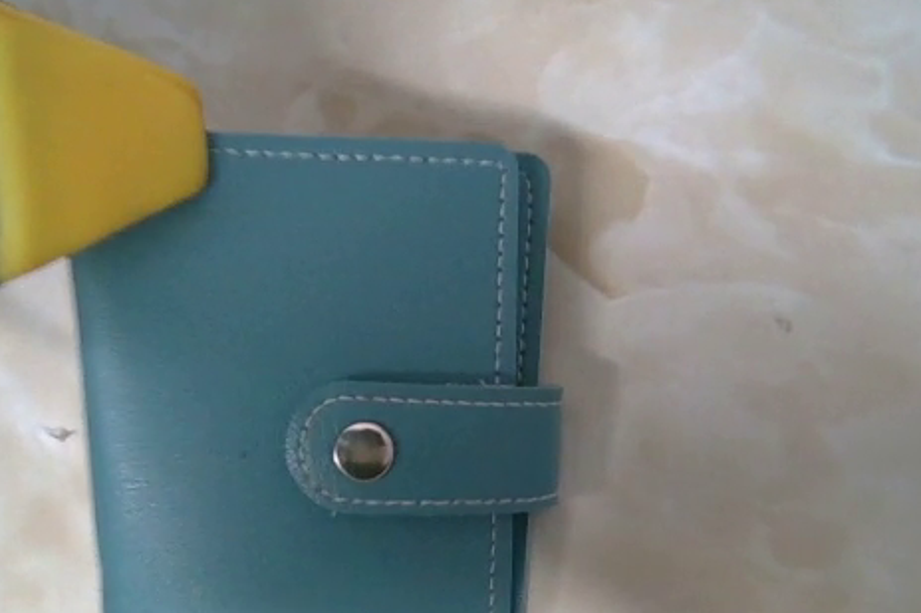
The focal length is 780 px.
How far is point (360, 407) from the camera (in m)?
0.13
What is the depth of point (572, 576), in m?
0.14
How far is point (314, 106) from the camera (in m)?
0.17
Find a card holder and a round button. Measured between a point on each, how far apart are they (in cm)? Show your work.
Card holder: pixel (308, 540), depth ≈ 13.3 cm
Round button: pixel (362, 451), depth ≈ 12.7 cm
Offset in the image plane ≈ 1.9 cm
Depth offset = 13.3 − 12.7 = 0.6 cm
Distance = √(offset in the image plane² + depth offset²) = √(1.9² + 0.6²) = 2.0 cm
